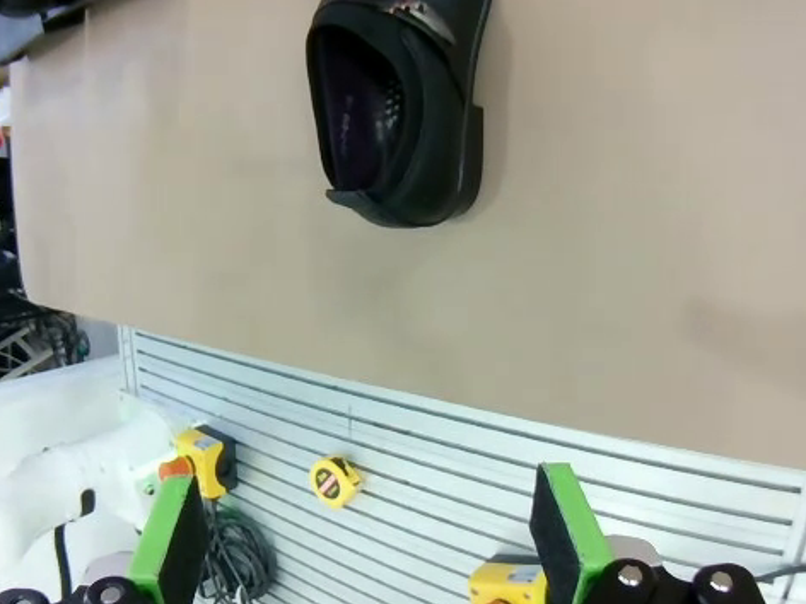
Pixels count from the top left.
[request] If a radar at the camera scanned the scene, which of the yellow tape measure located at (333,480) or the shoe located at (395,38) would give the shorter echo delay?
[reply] the shoe
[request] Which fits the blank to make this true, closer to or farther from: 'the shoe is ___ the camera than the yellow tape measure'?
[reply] closer to
